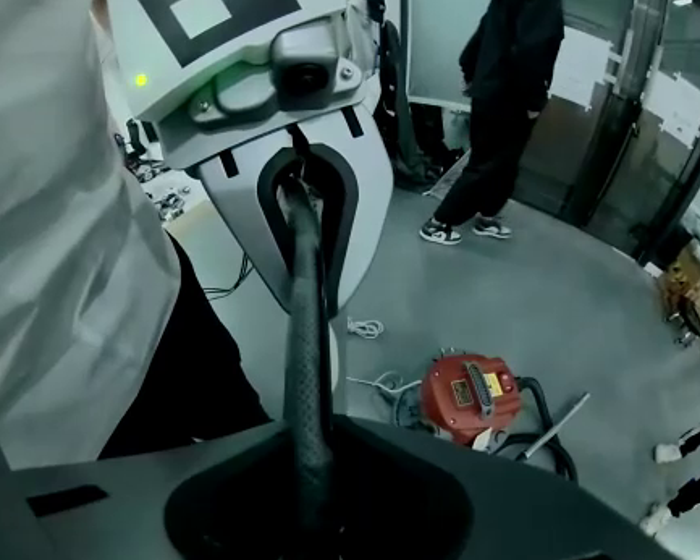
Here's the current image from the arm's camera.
Question: So how far away from us is the point at <479, 269> in this picture?
[1] 608 cm
[2] 294 cm
[3] 69 cm
[4] 142 cm
Answer: 4

Question: So how far away from us is the point at <196, 219> in this picture?
[1] 600 cm
[2] 199 cm
[3] 416 cm
[4] 288 cm
Answer: 2

Question: So how far away from us is the point at <421, 330> in this picture?
[1] 56 cm
[2] 115 cm
[3] 236 cm
[4] 27 cm
Answer: 2

Question: So how far away from us is the vacuum at <469, 389> in this picture?
[1] 113 cm
[2] 54 cm
Answer: 2

Question: So how far away from us is the point at <269, 225> in this picture?
[1] 20 cm
[2] 12 cm
Answer: 2

Question: So how far away from us is the point at <474, 256> in this picture?
[1] 75 cm
[2] 150 cm
[3] 37 cm
[4] 303 cm
Answer: 2

Question: Now determine: the point at <316, 143> or the point at <390, 397>, which is farther from the camera?
[1] the point at <316, 143>
[2] the point at <390, 397>
Answer: 2

